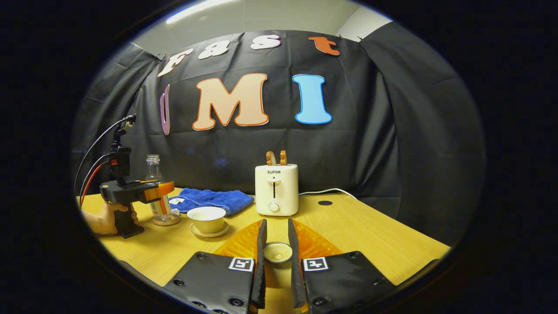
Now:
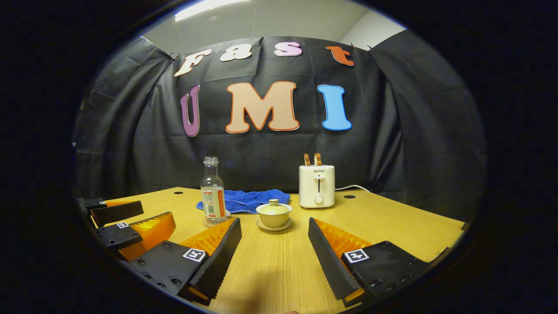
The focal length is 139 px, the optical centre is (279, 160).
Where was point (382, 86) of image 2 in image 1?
[372, 75]
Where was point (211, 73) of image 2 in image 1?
[188, 72]
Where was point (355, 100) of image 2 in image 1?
[337, 90]
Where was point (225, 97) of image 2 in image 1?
[195, 94]
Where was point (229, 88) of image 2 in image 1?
[198, 84]
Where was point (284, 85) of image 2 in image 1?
[254, 77]
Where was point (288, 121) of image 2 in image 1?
[256, 115]
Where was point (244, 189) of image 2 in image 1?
[212, 188]
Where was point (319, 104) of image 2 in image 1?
[293, 95]
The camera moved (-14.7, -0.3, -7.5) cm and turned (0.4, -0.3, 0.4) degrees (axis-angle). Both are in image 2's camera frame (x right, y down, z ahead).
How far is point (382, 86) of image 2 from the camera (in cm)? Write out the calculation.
Match in image 1: (372, 75)
Lens distortion: too large to triangulate
Depth: about 61.3 cm
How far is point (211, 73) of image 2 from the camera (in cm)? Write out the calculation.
Match in image 1: (188, 72)
Lens distortion: too large to triangulate
Depth: about 64.9 cm
